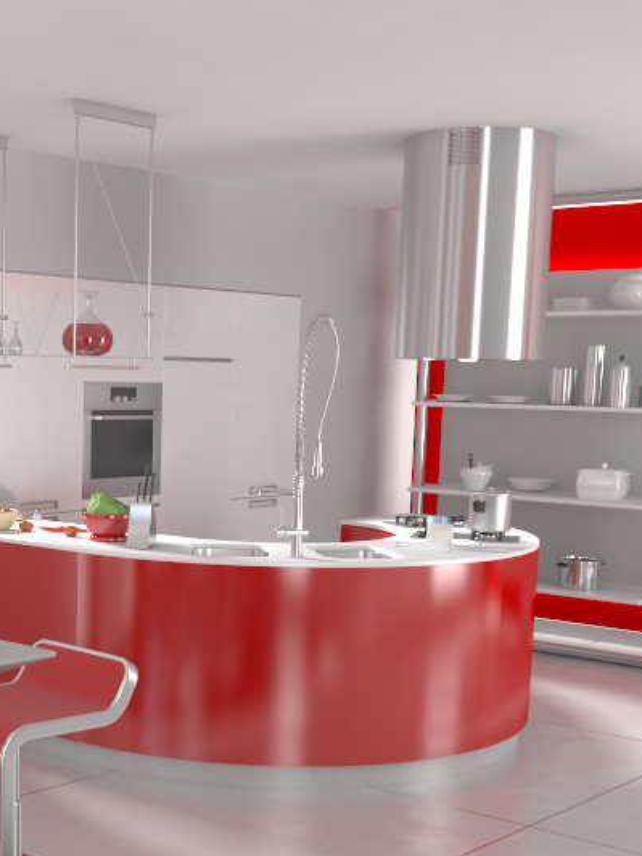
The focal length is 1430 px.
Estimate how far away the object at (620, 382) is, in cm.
770.0
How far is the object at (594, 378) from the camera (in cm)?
784.9
